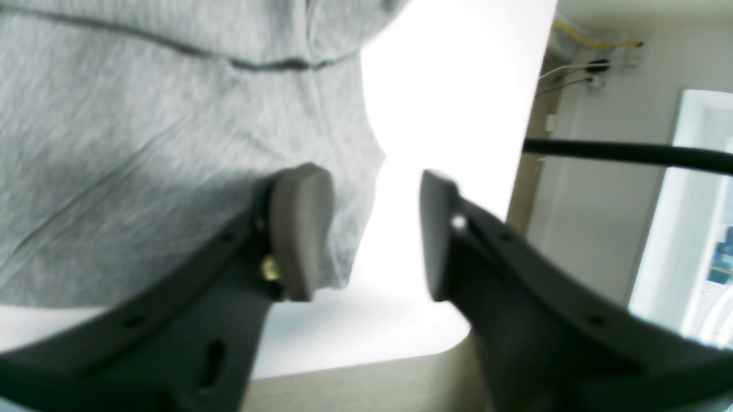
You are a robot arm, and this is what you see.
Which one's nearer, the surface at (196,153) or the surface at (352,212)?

The surface at (196,153).

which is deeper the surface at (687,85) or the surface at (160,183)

The surface at (687,85).

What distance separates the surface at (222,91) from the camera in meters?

0.154 metres.

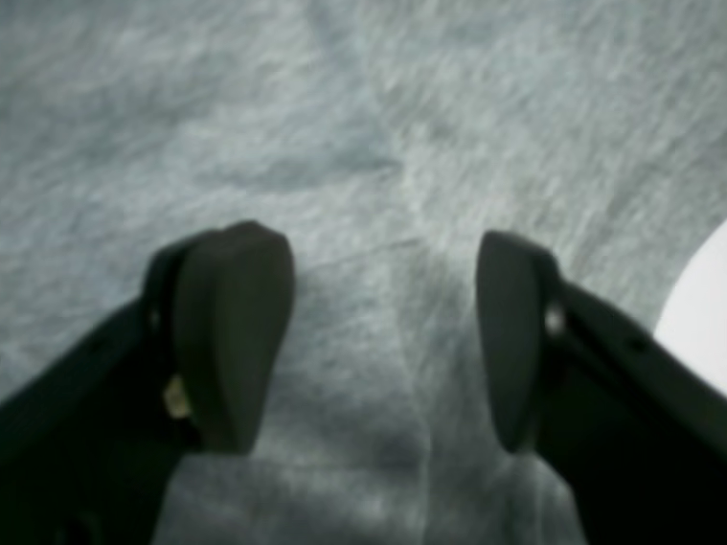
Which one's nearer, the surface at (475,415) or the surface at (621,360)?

The surface at (621,360).

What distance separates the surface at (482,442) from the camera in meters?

0.145 metres.

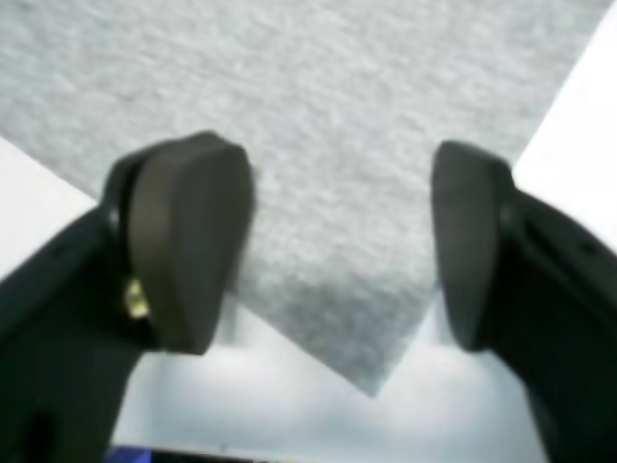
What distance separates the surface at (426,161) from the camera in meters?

0.119 metres.

